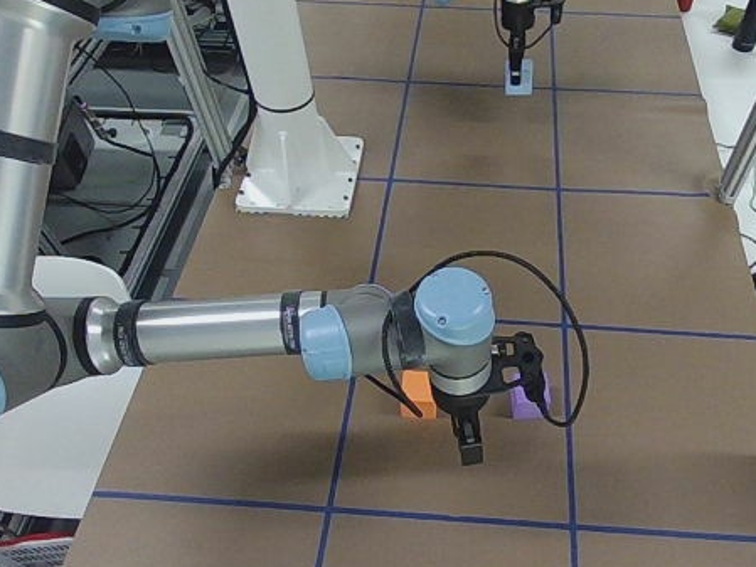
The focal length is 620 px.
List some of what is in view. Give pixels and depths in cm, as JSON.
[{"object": "green cloth", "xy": [733, 15], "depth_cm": 203.2}, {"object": "black water bottle", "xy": [753, 21], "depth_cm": 192.8}, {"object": "white chair", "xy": [47, 456], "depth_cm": 148.2}, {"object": "purple foam block", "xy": [526, 411], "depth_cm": 110.0}]
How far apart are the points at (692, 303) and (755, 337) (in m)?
0.133
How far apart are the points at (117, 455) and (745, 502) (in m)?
1.064
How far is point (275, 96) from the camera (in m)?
1.241
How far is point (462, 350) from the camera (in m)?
0.623
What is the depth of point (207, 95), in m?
1.310
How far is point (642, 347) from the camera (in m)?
1.202
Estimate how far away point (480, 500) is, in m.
1.029
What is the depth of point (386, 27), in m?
1.862
